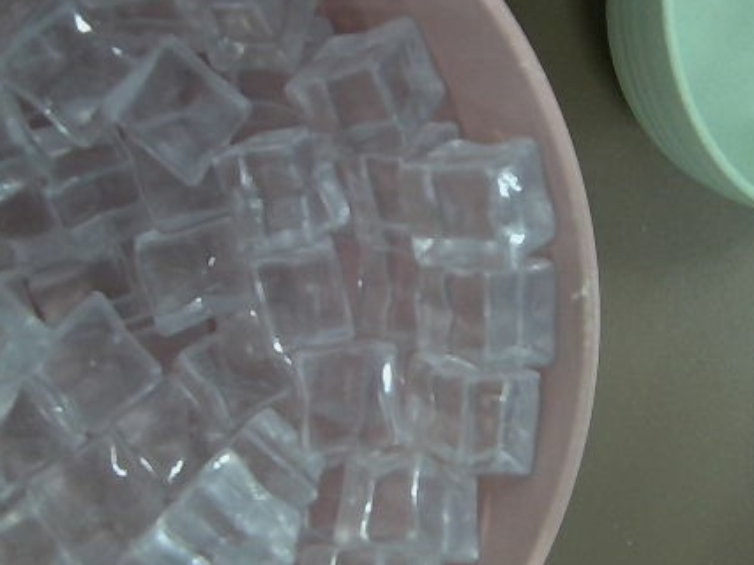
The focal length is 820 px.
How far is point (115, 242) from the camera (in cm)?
19.7
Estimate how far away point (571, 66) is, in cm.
26.7
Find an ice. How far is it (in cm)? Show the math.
Location: (472, 414)
Opposite edges: (402, 405), (535, 427)
Size in the image = √((535 - 402)² + (427 - 405)²) = 135 px
Real size ≈ 3.1 cm
Depth = focal length · real size / size in the image = 820 · 3.1 / 135 = 18.8 cm
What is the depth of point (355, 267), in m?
0.200
